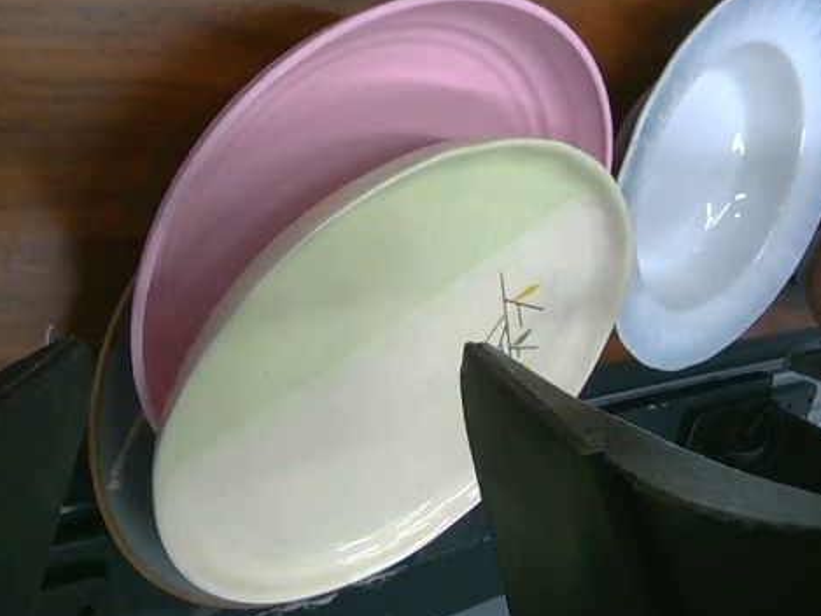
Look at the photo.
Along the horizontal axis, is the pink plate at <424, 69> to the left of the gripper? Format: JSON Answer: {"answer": false}
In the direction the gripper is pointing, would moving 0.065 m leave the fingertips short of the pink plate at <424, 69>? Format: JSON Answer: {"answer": true}
